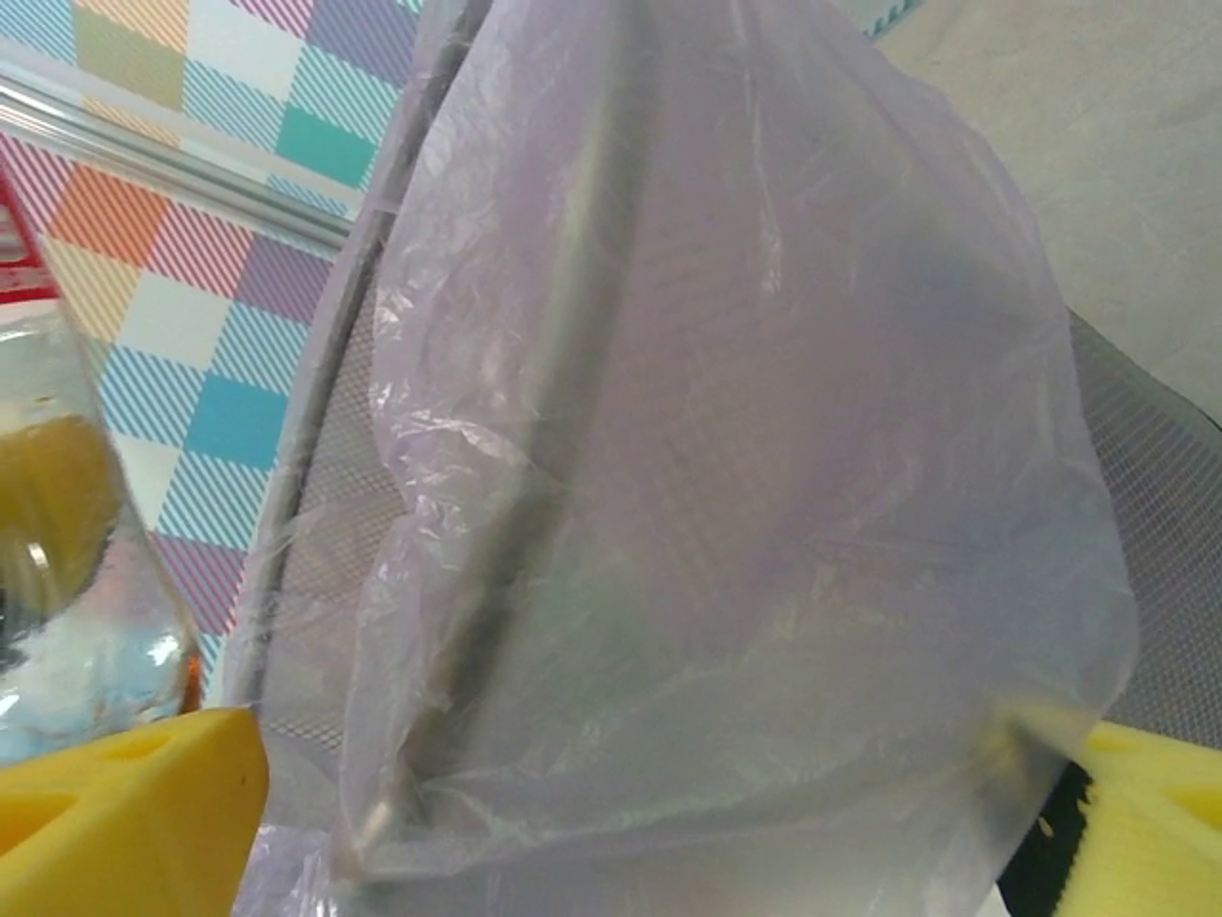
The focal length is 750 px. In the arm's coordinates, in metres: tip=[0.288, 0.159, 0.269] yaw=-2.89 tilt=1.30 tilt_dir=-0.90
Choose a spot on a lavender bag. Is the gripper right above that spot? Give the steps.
Lavender bag: pixel (726, 480)
Spot straight below the gripper: (614, 744)
Offset right in the picture ≈ 0.027 m
Offset up in the picture ≈ 0.024 m
Picture right, in the arm's axes = (cos(yaw), sin(yaw)) = (cos(-2.89), sin(-2.89)) = (-0.969, -0.249)
Picture up, in the arm's axes = (-sin(yaw), cos(yaw)) = (0.249, -0.969)
Move = offset right · picture right + offset up · picture up = 0.027 · (-0.969, -0.249) + 0.024 · (0.249, -0.969) = (-0.020, -0.030) m
Target = tip + move = (0.288, 0.159) + (-0.020, -0.030) = (0.268, 0.129) m
Distance to move = √((-0.020)² + (-0.030)²) = 0.036 m
Lined up (within 0.02 m)? 0.036 ≥ 0.02, so no
